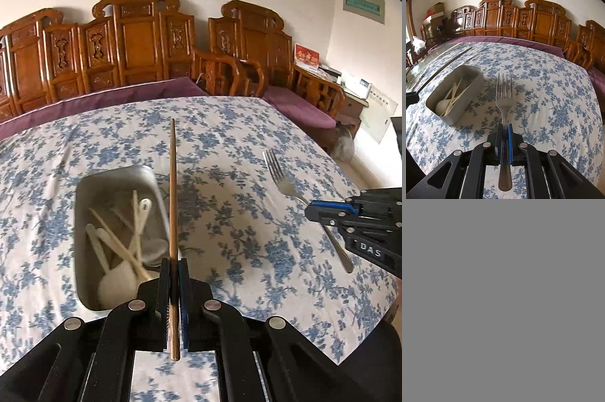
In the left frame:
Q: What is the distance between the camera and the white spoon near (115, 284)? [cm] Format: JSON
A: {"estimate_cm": 21.6}
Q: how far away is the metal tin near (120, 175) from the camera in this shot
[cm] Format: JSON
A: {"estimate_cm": 30.9}
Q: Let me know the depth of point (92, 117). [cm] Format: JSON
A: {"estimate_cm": 52.2}
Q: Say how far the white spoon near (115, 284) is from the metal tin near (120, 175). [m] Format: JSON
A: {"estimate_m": 0.169}
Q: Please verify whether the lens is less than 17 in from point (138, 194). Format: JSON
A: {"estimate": true}
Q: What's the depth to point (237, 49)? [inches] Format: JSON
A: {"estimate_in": 44.3}
